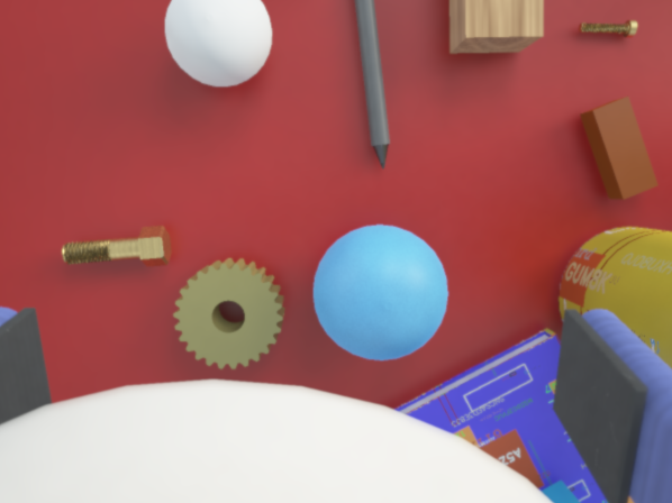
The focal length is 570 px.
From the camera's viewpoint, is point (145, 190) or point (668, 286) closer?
point (668, 286)

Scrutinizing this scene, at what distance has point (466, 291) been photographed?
0.893ft

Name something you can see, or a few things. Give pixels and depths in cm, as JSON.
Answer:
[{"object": "ball", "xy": [380, 292], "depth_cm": 21.4}, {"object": "bolt", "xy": [123, 248], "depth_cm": 25.2}, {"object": "pen", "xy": [369, 45], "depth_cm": 24.9}, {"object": "block", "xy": [618, 148], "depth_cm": 25.4}, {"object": "gear", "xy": [223, 332], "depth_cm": 25.2}]

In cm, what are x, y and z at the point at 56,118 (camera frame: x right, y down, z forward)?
(-12.5, -6.0, 25.7)

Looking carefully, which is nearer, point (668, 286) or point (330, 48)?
point (668, 286)

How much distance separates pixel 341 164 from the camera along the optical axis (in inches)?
10.36

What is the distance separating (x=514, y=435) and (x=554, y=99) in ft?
0.523

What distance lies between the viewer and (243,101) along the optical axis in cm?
25.9

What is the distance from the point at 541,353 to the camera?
0.869 ft

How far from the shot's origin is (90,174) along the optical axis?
0.853 feet

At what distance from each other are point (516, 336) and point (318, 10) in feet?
0.588

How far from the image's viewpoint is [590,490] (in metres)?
0.273

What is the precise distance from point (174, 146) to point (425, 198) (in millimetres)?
118

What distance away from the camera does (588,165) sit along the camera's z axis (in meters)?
0.267

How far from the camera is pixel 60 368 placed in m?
0.270

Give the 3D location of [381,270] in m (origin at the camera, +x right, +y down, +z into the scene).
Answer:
(0.017, 0.007, 0.215)

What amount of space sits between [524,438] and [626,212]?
0.390 feet
